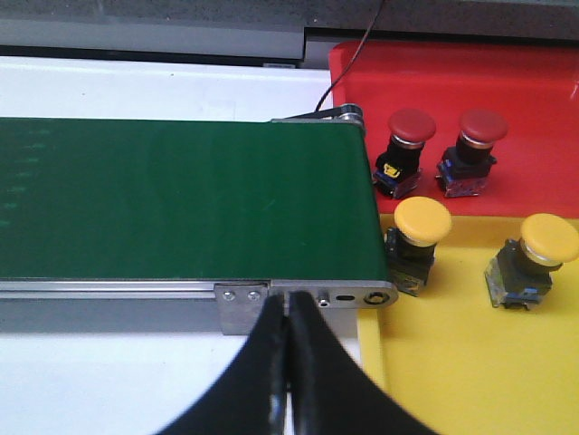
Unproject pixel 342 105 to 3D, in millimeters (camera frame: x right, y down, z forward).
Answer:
(48, -87, 383)

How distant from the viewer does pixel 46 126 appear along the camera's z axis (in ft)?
1.153

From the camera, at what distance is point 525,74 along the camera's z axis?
527mm

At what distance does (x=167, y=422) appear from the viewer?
0.285m

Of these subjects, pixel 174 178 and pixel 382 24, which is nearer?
pixel 174 178

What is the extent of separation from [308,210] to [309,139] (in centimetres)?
7.3

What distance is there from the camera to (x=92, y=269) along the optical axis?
272 millimetres

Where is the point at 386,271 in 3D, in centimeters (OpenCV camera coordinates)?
(6.3, 4.0, 28.0)

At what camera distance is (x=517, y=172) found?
1.433ft

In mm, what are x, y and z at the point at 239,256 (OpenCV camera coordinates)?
(-30, 32, 282)

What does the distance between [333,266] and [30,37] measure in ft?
1.553

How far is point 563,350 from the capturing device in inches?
12.61

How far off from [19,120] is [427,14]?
0.402 meters

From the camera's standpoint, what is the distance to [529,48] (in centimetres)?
51.2

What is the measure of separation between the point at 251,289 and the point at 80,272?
10.4 centimetres

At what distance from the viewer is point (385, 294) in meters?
0.277

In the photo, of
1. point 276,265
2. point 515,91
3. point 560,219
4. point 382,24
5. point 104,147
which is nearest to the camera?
point 276,265

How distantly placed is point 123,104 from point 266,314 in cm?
44.4

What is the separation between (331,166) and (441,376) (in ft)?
0.542

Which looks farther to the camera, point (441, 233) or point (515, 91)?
point (515, 91)

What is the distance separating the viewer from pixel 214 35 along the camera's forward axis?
0.518 meters

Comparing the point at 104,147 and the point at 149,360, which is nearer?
the point at 149,360

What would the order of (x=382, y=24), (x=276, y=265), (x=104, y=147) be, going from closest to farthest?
(x=276, y=265), (x=104, y=147), (x=382, y=24)
